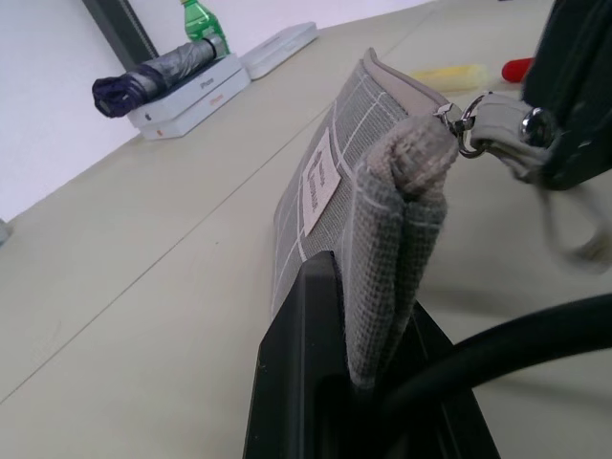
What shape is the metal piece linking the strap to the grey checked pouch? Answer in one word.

Ring

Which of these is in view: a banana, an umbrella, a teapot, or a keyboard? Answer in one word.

Umbrella

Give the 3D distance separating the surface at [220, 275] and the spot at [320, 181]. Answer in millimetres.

My estimate is 133 mm.

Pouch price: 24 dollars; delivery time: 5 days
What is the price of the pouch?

24 dollars

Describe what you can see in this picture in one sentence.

My gripper is holding a grey checked fabric pouch above a pale tabletop, with white boxes, a folded umbrella and a green bottle in the background.

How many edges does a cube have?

A cube has twelve edges.

